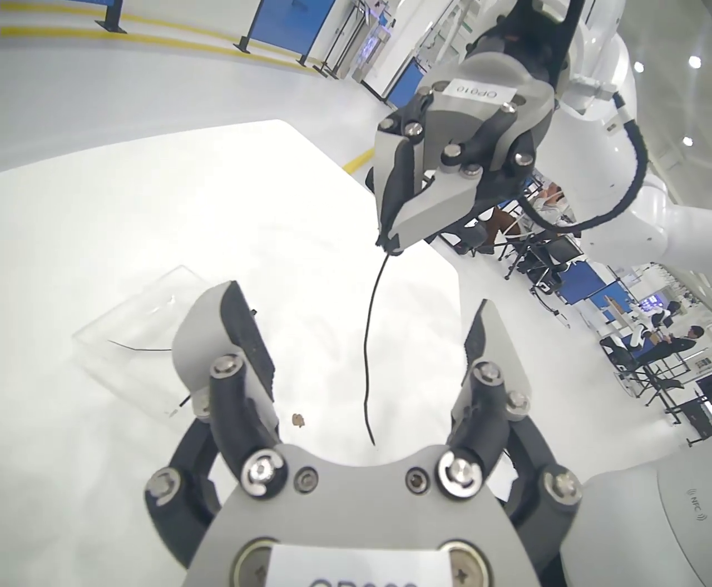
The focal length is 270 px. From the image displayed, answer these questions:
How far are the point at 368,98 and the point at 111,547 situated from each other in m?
5.082

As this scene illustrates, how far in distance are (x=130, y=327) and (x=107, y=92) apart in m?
1.806

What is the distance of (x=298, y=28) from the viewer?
8.874ft

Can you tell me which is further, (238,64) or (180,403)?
(238,64)

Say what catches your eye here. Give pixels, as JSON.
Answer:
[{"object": "zip tie", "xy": [365, 356]}]

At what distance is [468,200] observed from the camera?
0.387 feet

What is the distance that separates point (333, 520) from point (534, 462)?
2.24 inches

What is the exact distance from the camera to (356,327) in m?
0.365

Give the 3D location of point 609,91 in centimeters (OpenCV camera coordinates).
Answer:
(15.3, -12.5, 14.6)

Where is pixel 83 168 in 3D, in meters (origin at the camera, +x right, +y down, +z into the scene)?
(-0.289, -0.130, 0.254)

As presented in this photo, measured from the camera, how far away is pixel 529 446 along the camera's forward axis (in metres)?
0.073

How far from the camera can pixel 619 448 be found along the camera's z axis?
2.357 m

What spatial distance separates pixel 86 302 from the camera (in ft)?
0.635

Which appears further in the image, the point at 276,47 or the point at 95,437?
the point at 276,47

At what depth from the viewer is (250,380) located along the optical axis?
80 millimetres

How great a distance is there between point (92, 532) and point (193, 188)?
0.343 meters

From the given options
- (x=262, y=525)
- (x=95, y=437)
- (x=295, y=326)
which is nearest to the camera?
(x=262, y=525)

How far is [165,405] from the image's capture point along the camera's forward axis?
189 mm
